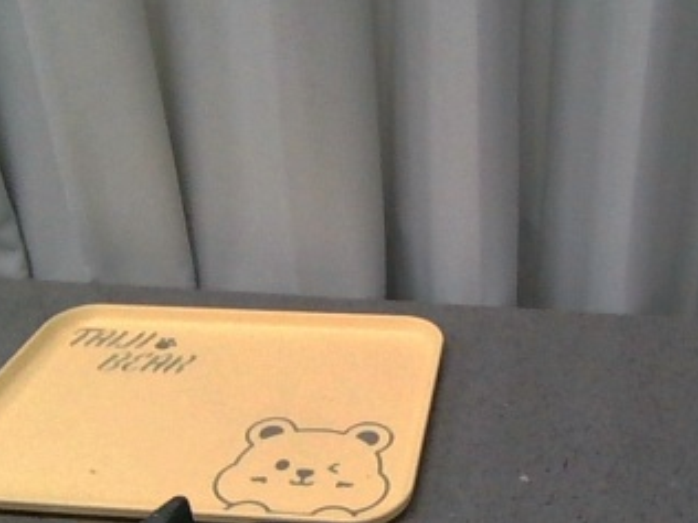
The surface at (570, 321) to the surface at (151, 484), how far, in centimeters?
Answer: Close to 34 centimeters.
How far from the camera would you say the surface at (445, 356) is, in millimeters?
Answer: Approximately 648 millimeters.
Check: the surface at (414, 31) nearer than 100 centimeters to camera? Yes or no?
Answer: Yes.
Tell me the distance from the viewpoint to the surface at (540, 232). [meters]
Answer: Estimated at 0.71 meters.
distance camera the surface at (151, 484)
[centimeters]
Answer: 54 centimeters, roughly.
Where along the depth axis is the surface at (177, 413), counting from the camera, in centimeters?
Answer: The camera is 60 centimeters from the surface at (177, 413).
